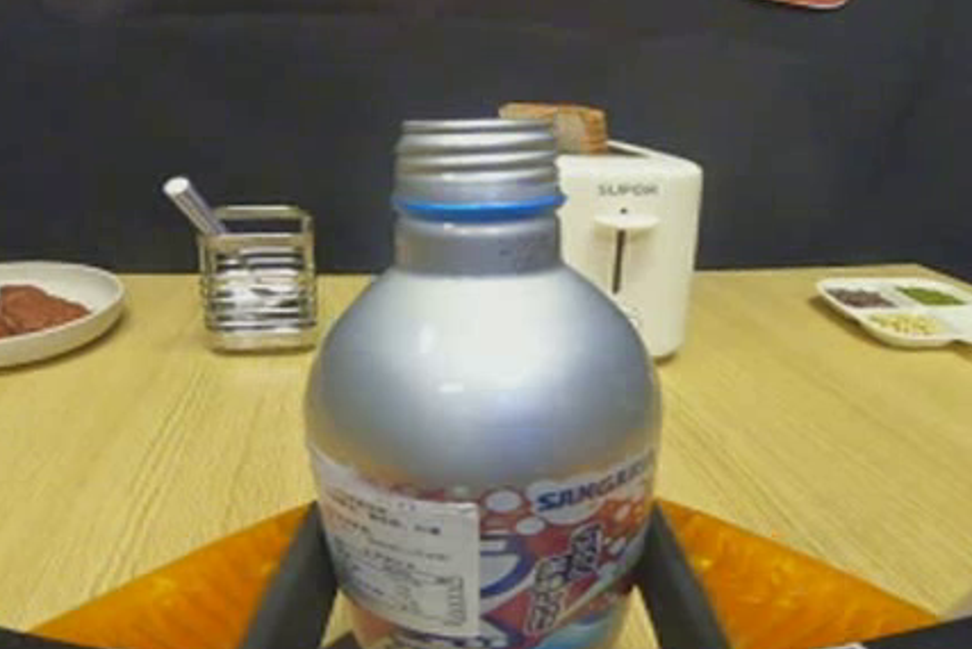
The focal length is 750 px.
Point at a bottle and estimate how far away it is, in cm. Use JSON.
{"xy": [479, 395], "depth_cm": 10.5}
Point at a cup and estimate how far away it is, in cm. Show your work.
Pixel: (256, 258)
Edge pixels: (202, 281), (316, 275)
Size in pixels = √((316 − 202)² + (281 − 275)²) = 114 px
Physical size ≈ 7.7 cm
Distance from the camera = focal length × physical size ÷ size in pixels = 750 × 7.7 ÷ 114 = 50.7 cm
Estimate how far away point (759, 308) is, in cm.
60.2
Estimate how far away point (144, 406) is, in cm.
39.7
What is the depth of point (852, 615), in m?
0.089
